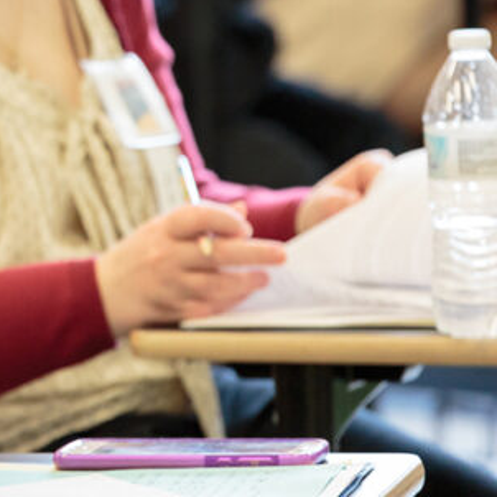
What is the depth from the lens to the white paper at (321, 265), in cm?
378.4
